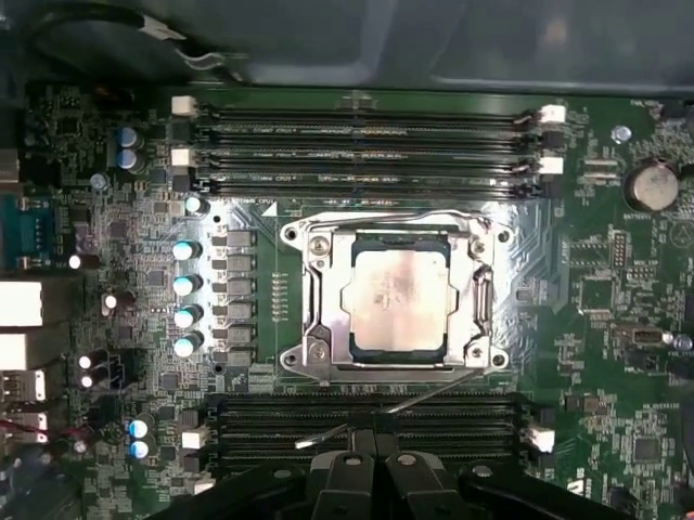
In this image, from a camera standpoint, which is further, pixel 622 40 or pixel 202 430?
pixel 202 430

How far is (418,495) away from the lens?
9.4 centimetres

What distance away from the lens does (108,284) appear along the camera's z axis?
18.8 centimetres

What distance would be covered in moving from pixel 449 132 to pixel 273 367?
0.428ft

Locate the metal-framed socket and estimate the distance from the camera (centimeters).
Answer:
[305, 326], 18.8 centimeters

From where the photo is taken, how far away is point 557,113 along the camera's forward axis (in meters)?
0.171

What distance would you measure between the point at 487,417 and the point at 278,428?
9.5cm

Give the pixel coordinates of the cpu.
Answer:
(396, 296)

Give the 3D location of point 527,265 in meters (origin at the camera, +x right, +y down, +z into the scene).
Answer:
(0.082, 0.000, 0.195)

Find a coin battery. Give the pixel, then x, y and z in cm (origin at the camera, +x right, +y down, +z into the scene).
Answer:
[651, 187], at (13.5, -3.4, 18.8)

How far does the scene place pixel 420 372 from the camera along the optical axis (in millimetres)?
194

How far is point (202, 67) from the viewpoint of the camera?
166 mm

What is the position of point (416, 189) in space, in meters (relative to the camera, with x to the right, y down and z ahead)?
(0.031, -0.034, 0.189)

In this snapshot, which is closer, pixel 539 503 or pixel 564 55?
pixel 539 503

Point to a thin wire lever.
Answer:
(425, 395)

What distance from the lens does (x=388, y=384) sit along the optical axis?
0.195 meters

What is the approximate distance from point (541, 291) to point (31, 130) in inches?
9.19

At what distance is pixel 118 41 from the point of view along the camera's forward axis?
0.147 meters

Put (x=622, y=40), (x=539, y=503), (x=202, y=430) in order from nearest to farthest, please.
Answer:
(x=539, y=503) < (x=622, y=40) < (x=202, y=430)

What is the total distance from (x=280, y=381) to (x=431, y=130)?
130 millimetres

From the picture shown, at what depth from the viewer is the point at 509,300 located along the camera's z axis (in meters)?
0.196
